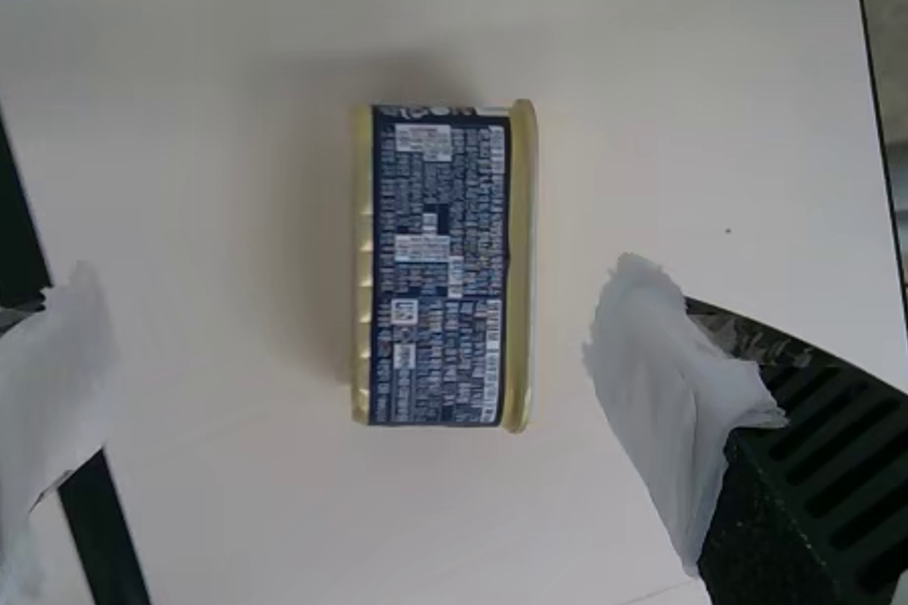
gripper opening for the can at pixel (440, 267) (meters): 0.048
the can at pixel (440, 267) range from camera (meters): 0.216
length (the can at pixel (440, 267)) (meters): 0.088
